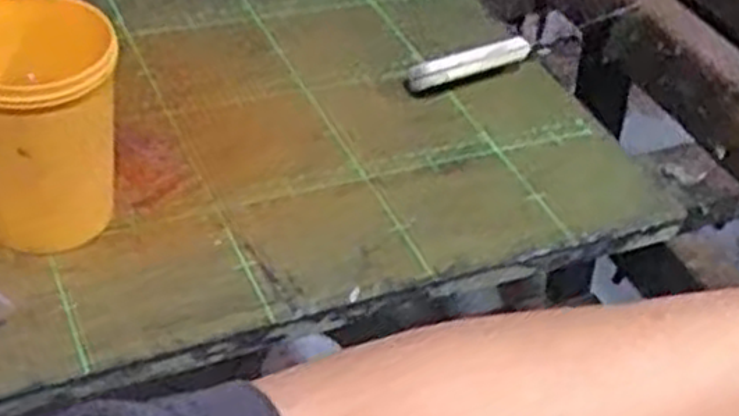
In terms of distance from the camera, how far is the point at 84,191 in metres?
0.521

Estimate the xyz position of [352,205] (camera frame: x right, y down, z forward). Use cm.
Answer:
(-1.0, -0.2, 60.8)

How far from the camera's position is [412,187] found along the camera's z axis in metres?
0.634

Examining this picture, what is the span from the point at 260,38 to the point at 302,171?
0.506 ft

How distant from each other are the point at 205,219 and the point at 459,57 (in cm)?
23.3

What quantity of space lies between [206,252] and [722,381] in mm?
340

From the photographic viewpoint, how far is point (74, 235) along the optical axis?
545mm

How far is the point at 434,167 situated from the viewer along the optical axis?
651 millimetres

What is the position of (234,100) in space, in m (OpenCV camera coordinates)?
(-0.092, -0.073, 0.665)

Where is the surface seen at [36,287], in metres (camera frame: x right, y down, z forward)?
(-0.177, 0.042, 0.519)

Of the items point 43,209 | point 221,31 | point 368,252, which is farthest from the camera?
point 221,31

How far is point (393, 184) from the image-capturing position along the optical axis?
0.632 metres

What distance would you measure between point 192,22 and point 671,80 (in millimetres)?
359

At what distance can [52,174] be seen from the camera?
1.664 feet

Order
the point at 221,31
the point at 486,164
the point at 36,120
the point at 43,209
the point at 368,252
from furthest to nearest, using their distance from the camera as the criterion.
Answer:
1. the point at 221,31
2. the point at 486,164
3. the point at 368,252
4. the point at 43,209
5. the point at 36,120

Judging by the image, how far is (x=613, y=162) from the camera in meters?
0.661

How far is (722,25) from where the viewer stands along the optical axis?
88.2 cm

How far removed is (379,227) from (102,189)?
6.69 inches

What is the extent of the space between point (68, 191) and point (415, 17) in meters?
0.397

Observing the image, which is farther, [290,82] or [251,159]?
[290,82]

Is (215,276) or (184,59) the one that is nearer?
(215,276)

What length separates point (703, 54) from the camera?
2.312ft

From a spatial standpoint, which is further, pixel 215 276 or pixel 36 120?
pixel 215 276
